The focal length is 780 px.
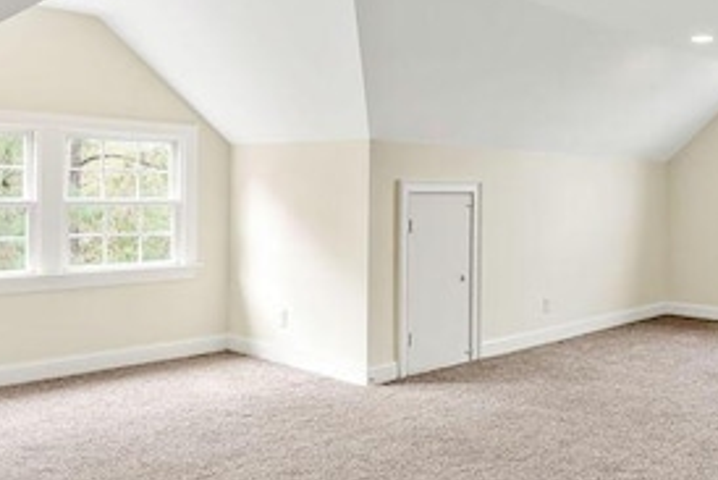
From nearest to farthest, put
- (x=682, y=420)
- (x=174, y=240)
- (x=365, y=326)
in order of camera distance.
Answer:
(x=682, y=420), (x=365, y=326), (x=174, y=240)

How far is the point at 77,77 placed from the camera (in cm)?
591

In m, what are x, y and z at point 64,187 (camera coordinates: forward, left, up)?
(5.93, 1.90, 0.37)

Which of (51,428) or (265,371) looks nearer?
(51,428)

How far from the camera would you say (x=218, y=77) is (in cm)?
576

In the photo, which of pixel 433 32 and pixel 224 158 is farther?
pixel 224 158

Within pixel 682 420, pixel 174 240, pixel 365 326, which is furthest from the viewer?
pixel 174 240

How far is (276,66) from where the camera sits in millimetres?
5208

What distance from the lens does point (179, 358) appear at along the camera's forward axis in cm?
646

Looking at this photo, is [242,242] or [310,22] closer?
[310,22]

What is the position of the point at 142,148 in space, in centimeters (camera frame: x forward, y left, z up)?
(634, 152, 69)

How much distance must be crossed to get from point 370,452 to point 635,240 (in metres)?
4.39

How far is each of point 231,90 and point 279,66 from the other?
73 cm

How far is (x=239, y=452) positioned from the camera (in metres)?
4.18

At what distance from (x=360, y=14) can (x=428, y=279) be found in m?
2.09

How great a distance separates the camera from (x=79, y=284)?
6.00 meters

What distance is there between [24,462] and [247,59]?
8.51ft

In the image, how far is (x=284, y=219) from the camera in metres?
6.07

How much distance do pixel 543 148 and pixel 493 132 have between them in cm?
73

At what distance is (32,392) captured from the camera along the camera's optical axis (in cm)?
557

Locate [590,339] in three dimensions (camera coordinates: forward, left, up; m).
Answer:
(6.61, -2.03, -0.88)

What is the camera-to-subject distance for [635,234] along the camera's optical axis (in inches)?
290

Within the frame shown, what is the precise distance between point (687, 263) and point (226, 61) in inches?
193
